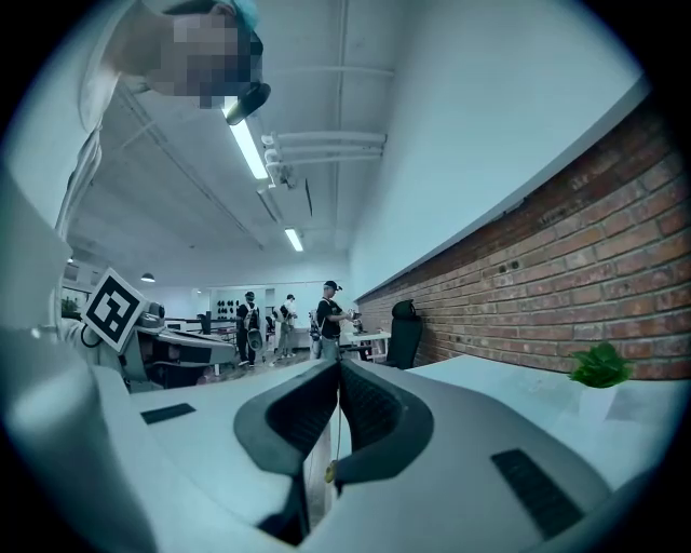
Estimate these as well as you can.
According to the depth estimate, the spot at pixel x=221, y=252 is 4.5 meters from the camera.
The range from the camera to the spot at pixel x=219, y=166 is 1.9 meters.
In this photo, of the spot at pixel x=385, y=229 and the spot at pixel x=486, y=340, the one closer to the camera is the spot at pixel x=486, y=340.
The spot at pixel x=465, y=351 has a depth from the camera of 0.8 meters.
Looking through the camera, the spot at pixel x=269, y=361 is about 3.4 meters away.
